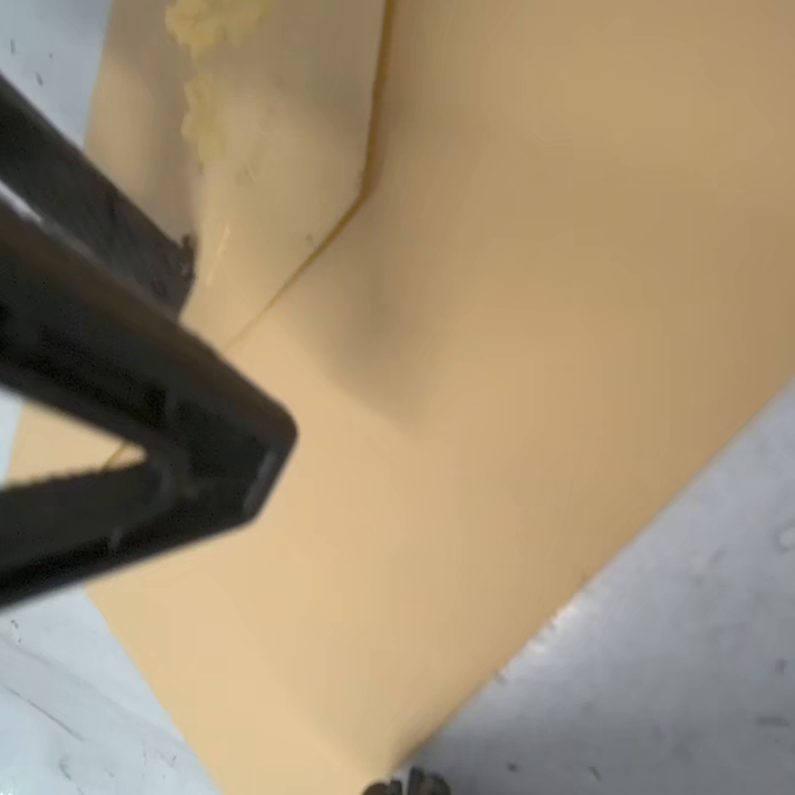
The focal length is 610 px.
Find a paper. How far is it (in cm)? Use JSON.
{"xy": [690, 126], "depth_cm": 5.7}
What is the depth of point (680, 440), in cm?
6.4
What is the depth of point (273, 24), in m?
0.081
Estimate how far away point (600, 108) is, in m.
0.061
